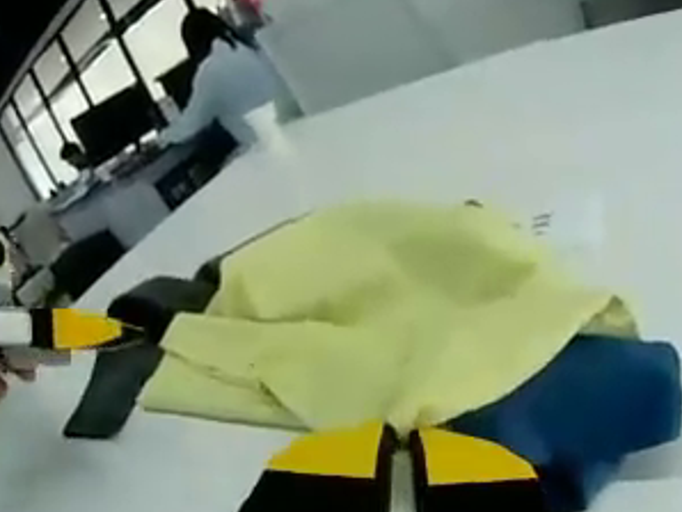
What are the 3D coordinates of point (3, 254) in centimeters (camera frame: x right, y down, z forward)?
(-27.8, 0.7, 32.8)

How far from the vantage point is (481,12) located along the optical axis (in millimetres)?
2159

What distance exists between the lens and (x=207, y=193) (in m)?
0.89

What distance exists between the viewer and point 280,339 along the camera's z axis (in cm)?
31.1

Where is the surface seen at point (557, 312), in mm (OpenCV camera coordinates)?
(86, 24, 180)

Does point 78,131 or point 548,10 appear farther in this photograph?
point 78,131

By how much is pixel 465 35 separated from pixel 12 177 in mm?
6013

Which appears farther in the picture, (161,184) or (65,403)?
(161,184)

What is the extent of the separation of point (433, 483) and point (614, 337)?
12.4 centimetres

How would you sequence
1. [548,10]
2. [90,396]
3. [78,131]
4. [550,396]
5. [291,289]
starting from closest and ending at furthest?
[550,396], [291,289], [90,396], [548,10], [78,131]

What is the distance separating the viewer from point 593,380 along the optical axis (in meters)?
0.16

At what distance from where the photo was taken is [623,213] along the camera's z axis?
0.28 meters

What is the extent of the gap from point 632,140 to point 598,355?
26.8 centimetres

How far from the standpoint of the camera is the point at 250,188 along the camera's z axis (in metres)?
0.76

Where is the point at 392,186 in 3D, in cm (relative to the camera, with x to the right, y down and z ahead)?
(5.3, -7.2, 49.7)

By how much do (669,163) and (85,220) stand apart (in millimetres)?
2783

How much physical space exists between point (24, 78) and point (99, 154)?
3.67 m

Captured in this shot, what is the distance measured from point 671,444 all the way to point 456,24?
249.6 cm

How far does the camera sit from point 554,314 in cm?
18.0

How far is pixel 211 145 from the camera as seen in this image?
2.24 meters

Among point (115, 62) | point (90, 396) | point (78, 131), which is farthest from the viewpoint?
point (115, 62)

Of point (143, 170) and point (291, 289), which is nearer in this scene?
point (291, 289)

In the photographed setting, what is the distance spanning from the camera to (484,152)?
46.3cm
